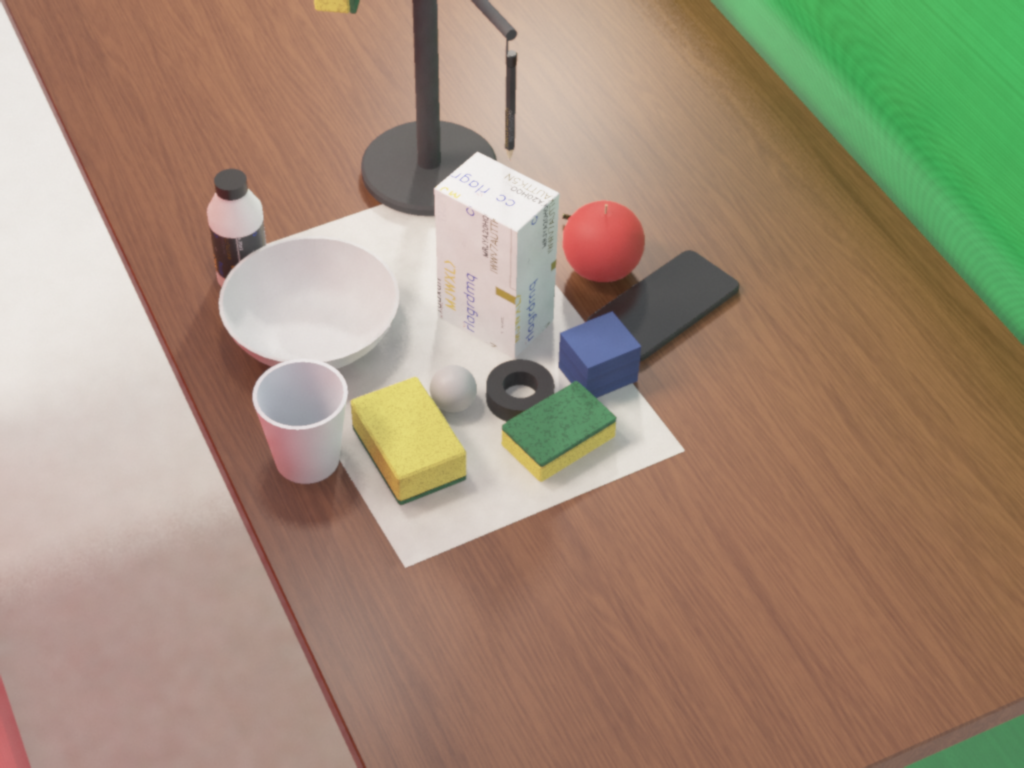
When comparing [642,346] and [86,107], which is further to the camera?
[86,107]

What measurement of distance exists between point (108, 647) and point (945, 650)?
143.9 centimetres

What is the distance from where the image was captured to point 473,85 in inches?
75.50

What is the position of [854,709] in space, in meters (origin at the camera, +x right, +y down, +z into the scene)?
(0.271, 0.257, 1.401)

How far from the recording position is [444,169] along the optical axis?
1803mm

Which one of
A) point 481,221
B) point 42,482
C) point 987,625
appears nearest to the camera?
point 987,625

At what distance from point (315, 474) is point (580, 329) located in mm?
275

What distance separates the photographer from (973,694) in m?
1.412

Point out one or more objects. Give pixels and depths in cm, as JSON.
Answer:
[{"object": "pencil", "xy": [510, 102], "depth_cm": 156.8}, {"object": "bowl", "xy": [309, 301], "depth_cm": 168.7}]

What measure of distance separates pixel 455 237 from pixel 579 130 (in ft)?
1.103

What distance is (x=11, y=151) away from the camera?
324.4 centimetres

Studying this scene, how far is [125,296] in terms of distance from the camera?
299.9 cm

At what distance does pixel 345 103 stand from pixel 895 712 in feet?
2.913

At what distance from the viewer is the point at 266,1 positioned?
2.014m

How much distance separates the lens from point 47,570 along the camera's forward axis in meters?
2.617

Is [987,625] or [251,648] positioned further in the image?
[251,648]

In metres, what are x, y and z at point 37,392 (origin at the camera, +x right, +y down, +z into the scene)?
(-0.763, 0.014, 2.851)

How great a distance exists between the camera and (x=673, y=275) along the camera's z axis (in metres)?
1.713
